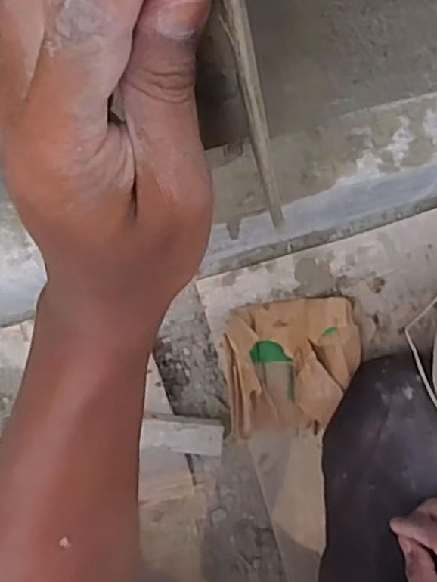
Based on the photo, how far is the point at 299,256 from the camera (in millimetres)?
659

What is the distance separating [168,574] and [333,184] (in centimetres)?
48.1

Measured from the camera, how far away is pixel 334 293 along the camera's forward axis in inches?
26.04

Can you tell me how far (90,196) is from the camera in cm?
17.0

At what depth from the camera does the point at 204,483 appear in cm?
71.3

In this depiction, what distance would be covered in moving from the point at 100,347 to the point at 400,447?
1.282ft

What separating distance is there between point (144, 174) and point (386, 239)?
20.44 inches

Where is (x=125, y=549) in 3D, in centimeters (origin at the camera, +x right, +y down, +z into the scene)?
(-3.8, 10.9, 28.0)

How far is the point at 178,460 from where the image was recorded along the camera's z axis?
2.320ft

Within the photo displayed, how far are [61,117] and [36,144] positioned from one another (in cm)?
1.2

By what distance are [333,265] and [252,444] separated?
0.720 ft

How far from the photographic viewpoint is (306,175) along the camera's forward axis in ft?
1.59

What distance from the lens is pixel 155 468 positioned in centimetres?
71.3

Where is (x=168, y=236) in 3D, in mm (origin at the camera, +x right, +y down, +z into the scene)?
(-14, -18, 188)

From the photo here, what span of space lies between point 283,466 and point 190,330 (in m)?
0.18

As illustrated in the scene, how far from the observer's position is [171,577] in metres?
0.71

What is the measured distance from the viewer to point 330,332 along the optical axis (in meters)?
0.63

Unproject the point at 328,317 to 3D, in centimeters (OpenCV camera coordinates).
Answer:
(11.7, 2.5, 63.1)
